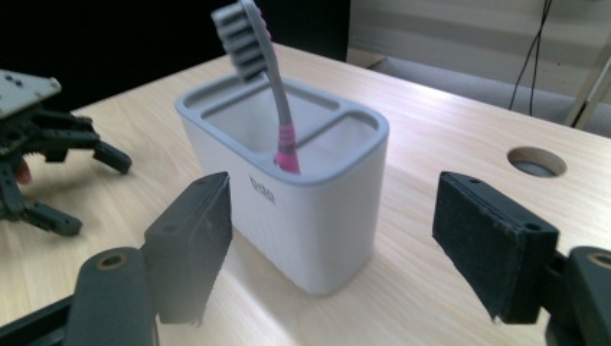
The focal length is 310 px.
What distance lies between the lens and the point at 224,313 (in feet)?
0.710

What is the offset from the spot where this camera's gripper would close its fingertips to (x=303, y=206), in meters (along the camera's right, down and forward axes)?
(-0.010, 0.010, 0.042)

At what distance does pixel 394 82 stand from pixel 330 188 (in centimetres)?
37.0

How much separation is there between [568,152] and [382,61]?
2036mm

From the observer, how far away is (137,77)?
109.1 cm

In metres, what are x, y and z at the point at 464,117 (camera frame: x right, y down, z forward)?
(0.195, -0.067, 0.381)

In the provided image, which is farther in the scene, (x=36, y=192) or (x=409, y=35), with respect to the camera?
(x=409, y=35)

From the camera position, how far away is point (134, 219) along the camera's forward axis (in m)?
0.295

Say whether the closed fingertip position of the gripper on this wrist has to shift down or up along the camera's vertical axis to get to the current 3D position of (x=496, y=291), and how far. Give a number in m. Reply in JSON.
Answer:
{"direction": "down", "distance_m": 0.021}

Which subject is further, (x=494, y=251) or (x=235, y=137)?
(x=235, y=137)

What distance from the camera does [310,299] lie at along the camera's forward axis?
22.0cm

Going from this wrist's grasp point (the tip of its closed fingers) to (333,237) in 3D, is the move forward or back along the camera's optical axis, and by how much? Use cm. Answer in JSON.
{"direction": "forward", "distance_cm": 6.5}

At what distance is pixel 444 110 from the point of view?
1.302ft

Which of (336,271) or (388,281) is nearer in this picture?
(336,271)

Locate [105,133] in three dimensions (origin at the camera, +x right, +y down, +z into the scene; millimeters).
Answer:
(-274, -54, 428)

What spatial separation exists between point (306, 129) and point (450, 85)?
6.248 feet

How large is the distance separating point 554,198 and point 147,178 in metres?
0.396

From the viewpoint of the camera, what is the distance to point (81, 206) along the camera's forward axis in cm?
31.7

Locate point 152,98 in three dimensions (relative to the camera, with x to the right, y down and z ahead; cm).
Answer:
(-24.6, -11.8, 50.1)

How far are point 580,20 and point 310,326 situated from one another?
1389 mm

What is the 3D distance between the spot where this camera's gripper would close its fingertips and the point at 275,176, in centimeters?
4.4

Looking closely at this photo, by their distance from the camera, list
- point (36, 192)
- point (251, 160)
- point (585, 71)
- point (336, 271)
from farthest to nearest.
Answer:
point (585, 71) → point (36, 192) → point (336, 271) → point (251, 160)

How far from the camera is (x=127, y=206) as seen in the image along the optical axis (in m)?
0.310

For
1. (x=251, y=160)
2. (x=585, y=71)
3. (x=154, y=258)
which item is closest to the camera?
(x=154, y=258)

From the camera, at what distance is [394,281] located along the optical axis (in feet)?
0.733

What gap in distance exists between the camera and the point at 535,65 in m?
1.187

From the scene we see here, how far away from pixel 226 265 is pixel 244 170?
106 millimetres
